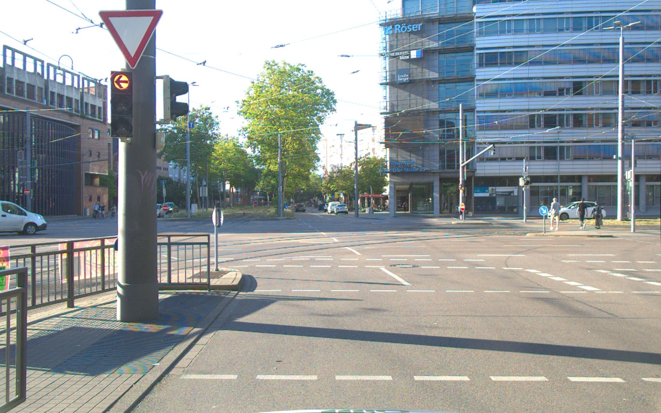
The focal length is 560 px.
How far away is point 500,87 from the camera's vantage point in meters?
60.1

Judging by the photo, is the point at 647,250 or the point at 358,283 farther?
the point at 647,250

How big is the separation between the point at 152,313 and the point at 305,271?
236 inches

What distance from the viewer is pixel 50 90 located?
76073 millimetres

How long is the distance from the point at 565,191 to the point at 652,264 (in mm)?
53340

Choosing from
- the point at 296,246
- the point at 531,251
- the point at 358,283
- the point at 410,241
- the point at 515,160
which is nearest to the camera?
the point at 358,283

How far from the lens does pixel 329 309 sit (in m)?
8.21

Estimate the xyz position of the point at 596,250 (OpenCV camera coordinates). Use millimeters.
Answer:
(8684, 1505, 18564)

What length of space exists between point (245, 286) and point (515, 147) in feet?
178

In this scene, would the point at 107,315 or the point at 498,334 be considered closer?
the point at 498,334

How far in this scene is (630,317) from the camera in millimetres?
7858

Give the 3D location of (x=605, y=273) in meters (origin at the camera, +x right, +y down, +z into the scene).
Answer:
(6.25, 1.55, 12.89)

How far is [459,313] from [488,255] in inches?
368

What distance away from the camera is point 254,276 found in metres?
11.8

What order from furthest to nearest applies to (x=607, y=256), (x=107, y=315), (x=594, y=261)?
(x=607, y=256)
(x=594, y=261)
(x=107, y=315)

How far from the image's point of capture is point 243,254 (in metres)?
18.0

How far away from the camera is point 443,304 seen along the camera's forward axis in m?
8.67

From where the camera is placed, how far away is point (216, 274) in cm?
1150

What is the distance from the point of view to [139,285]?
7.28m

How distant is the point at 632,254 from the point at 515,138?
44136mm

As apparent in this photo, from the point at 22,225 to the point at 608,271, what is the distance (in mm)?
29224

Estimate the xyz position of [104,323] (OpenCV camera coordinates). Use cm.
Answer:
(-300, 149, 722)

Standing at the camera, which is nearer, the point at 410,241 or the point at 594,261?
the point at 594,261
